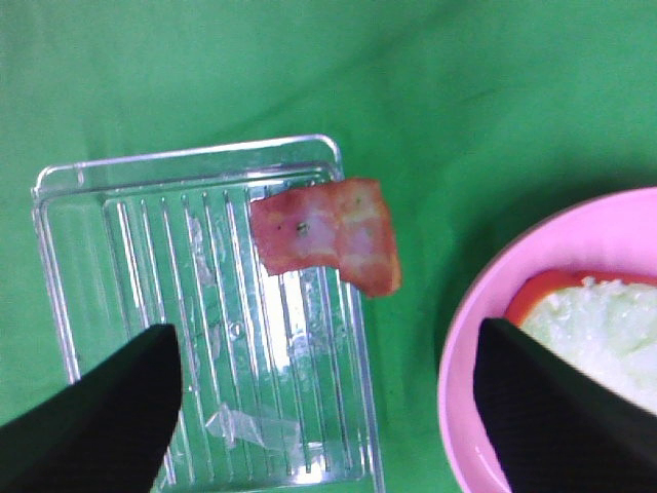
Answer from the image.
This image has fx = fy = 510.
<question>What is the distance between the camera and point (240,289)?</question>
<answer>26.9 centimetres</answer>
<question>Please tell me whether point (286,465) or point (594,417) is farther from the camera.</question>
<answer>Point (286,465)</answer>
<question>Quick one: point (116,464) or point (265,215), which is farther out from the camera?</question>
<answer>Point (265,215)</answer>
